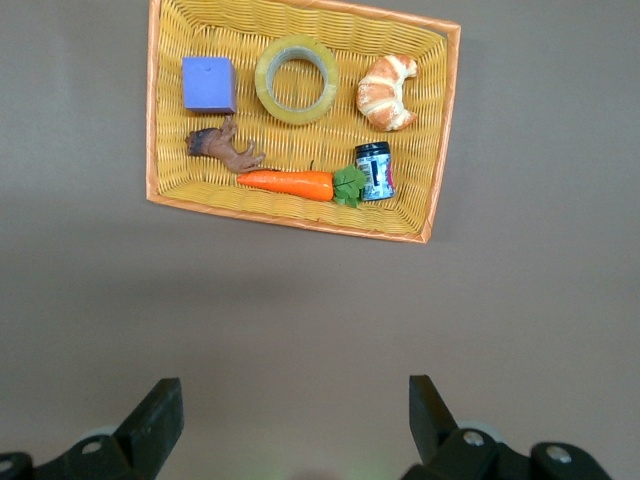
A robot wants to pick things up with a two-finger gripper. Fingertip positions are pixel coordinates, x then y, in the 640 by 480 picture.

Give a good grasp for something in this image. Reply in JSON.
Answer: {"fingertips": [[313, 80], [344, 71]]}

